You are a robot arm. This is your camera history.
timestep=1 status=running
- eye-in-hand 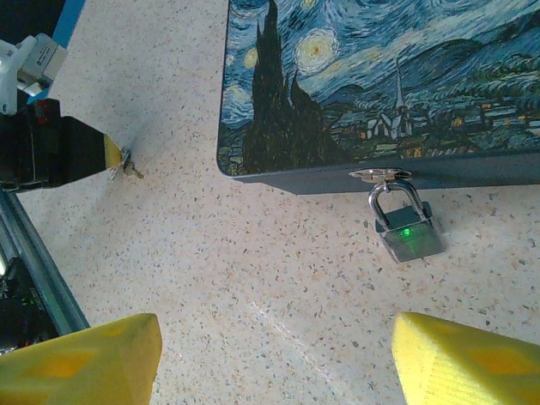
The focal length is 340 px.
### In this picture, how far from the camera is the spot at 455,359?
2.5 inches

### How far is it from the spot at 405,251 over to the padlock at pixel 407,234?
0.5 inches

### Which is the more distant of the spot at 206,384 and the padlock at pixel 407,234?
the spot at 206,384

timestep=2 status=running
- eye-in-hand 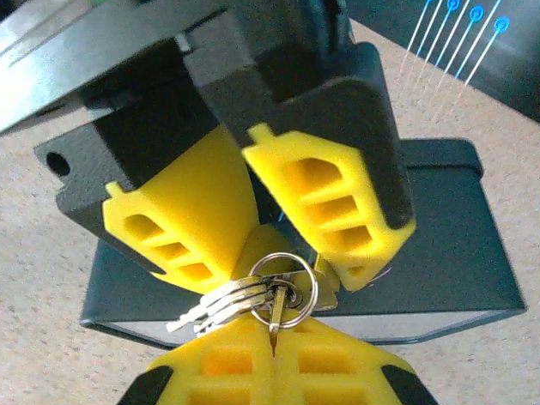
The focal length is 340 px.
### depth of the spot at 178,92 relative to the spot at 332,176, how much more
0.9 inches

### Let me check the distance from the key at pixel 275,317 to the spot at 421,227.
3.0 inches

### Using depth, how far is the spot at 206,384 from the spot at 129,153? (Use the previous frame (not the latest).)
9.8 inches

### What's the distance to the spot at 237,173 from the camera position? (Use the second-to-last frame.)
7.1 inches

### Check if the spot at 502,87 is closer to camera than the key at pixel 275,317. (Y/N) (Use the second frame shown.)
N

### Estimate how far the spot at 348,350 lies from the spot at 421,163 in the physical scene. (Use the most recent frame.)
4.0 inches

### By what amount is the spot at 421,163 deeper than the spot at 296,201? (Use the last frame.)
2.9 inches

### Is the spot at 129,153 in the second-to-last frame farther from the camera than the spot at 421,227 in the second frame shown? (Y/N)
Y

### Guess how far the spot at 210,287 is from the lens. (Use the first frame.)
10.9 inches

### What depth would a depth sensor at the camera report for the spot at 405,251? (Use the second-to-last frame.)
7.2 inches

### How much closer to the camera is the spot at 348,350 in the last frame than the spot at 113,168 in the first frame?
12.4 inches

